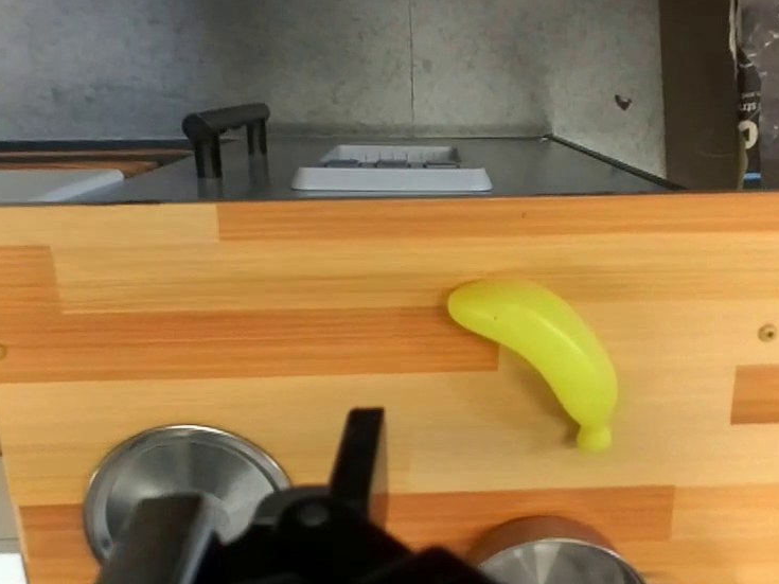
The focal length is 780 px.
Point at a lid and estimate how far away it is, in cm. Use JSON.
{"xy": [188, 467], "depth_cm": 35.6}
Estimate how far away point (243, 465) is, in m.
0.35
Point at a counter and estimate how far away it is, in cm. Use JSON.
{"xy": [140, 410], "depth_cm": 34.6}
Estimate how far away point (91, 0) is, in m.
0.78
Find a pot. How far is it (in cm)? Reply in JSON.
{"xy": [563, 573], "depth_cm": 37.0}
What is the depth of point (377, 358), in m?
0.34
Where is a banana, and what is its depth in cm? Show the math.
Location: (559, 349)
Edges: (479, 280), (613, 415)
Size in the image = √((613 − 479)² + (415 − 280)²) = 190 px
Actual size ≈ 8.3 cm
Distance = focal length × actual size ÷ size in the image = 780 × 8.3 ÷ 190 = 34.1 cm
